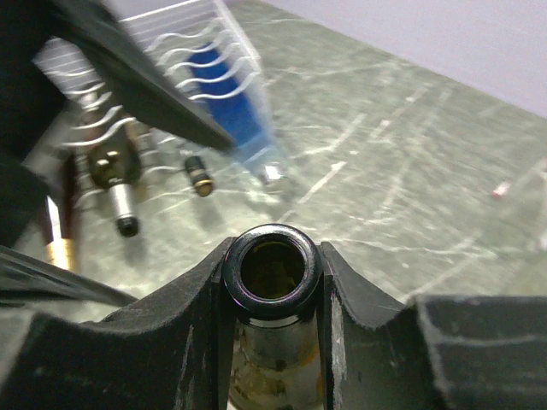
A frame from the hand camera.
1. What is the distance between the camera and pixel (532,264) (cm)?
42 cm
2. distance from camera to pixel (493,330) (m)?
0.03 m
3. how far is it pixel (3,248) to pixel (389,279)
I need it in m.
0.38 m
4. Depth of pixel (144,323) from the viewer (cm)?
7 cm
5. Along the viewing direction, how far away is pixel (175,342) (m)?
0.07 m
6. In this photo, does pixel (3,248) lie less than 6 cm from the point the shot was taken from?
No
